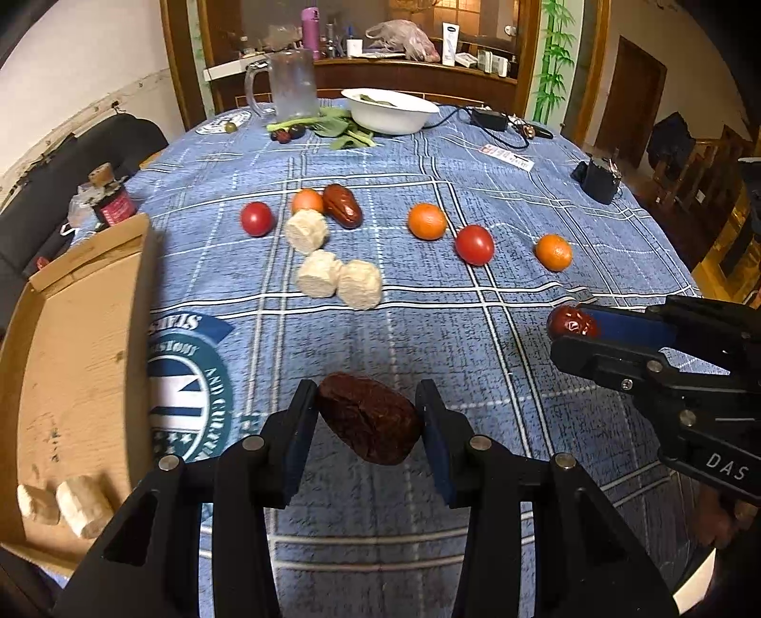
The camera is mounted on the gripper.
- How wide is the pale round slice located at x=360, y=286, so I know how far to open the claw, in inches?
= 1.1
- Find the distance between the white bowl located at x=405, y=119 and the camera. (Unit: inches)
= 13.6
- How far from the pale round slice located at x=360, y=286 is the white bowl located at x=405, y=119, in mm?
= 311
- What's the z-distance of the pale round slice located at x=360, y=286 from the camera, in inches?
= 7.0
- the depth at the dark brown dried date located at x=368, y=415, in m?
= 0.099
